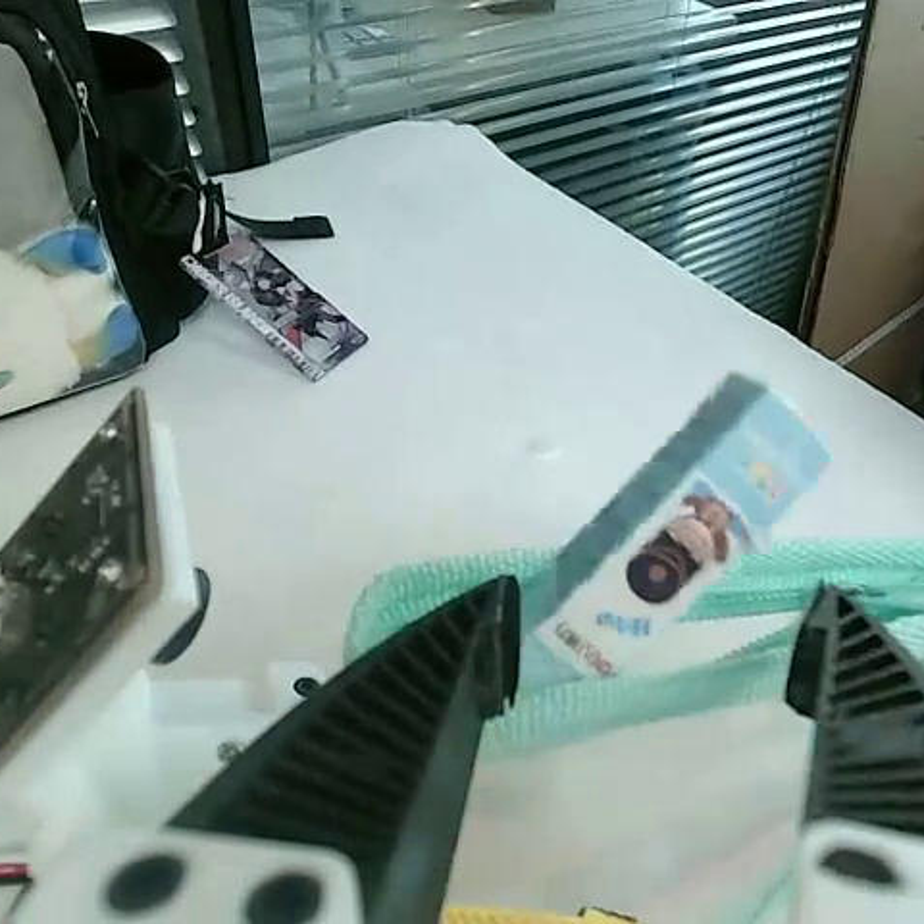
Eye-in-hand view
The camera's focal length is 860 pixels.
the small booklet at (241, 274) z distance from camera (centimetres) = 50.2
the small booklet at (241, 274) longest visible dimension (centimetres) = 9.6
